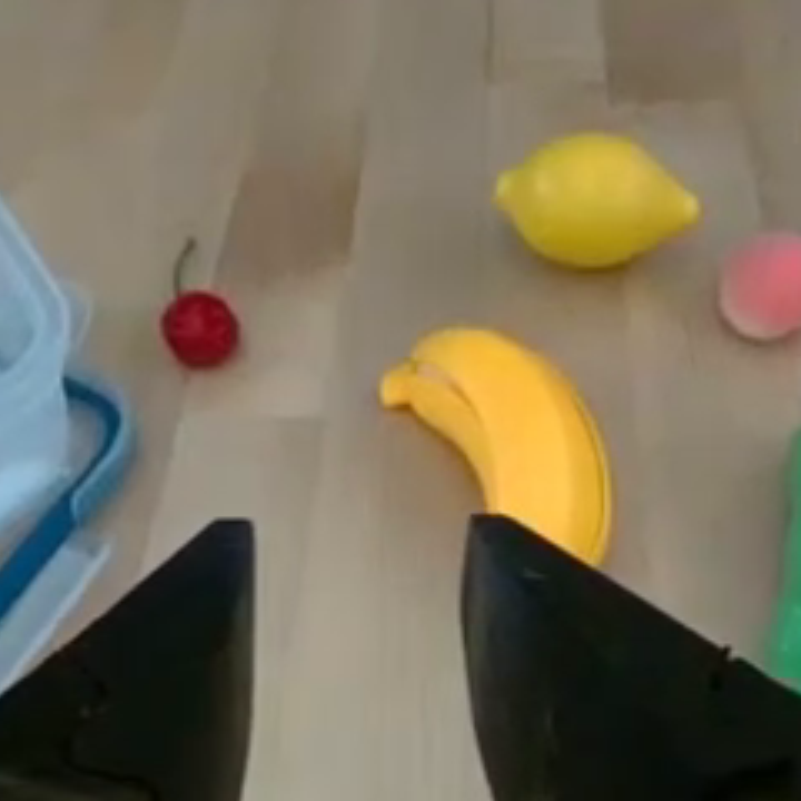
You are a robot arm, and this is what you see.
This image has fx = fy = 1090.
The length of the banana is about 3.1 inches.
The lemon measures 1.8 inches across.
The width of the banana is 1.4 inches.
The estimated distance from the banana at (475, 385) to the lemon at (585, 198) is 3.2 inches.
